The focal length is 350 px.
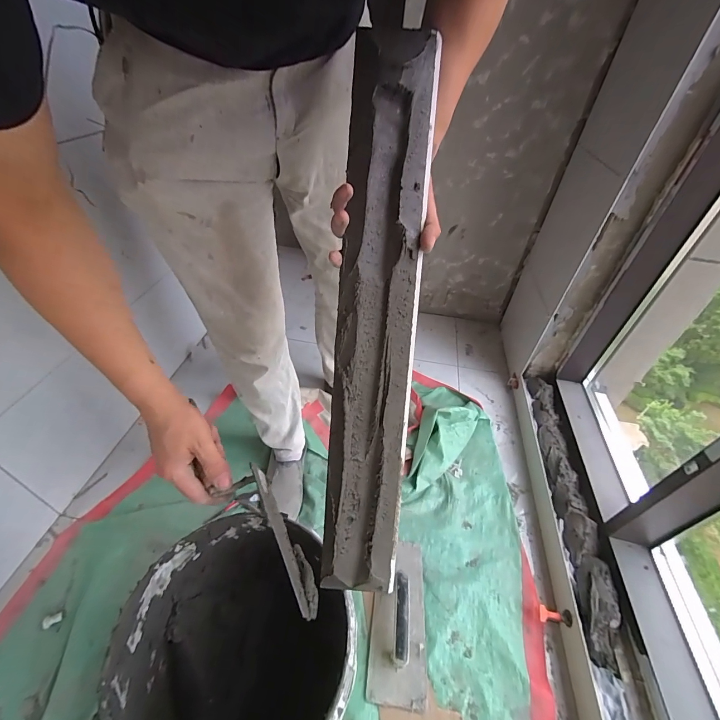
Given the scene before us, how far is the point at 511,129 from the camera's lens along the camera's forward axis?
1.15m

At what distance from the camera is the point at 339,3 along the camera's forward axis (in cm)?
49.0

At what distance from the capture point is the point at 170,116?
0.45 meters

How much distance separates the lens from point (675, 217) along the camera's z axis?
848 millimetres

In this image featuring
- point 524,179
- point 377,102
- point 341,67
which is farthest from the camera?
point 524,179

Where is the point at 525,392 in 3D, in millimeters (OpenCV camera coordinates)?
(589, 114, 1227)

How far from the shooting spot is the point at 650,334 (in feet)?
3.35

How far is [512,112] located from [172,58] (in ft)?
3.56

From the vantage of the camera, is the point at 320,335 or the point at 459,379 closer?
the point at 320,335

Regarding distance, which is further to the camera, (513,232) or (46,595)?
(513,232)

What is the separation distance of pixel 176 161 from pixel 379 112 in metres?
0.28

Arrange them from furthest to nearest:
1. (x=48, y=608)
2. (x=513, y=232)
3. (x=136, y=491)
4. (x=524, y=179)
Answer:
1. (x=513, y=232)
2. (x=524, y=179)
3. (x=136, y=491)
4. (x=48, y=608)

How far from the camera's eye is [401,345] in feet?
1.46

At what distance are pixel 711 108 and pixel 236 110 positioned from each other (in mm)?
971

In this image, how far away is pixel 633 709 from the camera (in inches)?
26.02

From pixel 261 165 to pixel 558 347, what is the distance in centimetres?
110.4

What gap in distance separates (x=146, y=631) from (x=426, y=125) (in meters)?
0.79

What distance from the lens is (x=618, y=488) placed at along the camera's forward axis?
0.90 m

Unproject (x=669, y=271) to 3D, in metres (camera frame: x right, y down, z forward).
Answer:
(0.821, -0.235, 0.919)

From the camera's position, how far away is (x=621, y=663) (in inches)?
28.05

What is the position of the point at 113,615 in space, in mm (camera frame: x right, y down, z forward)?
(-520, 540, 731)

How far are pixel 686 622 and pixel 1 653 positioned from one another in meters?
1.38

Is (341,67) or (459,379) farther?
(459,379)
